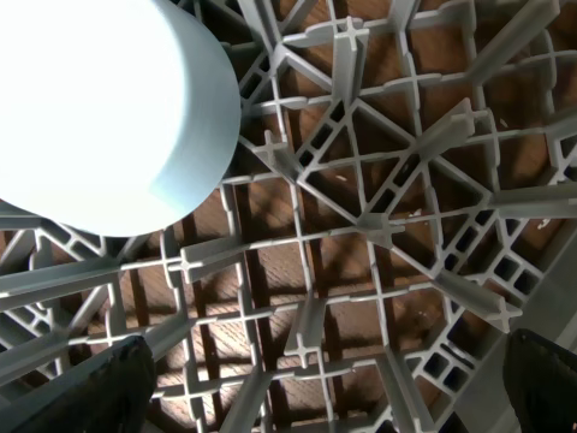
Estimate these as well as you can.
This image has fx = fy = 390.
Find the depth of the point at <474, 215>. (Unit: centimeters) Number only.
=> 21.0
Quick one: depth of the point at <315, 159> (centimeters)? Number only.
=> 21.9
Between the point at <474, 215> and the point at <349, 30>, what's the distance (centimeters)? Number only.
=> 12.7
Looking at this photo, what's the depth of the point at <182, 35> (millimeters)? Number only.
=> 153
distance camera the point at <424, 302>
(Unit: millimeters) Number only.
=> 223
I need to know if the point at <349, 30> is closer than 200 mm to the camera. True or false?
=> true
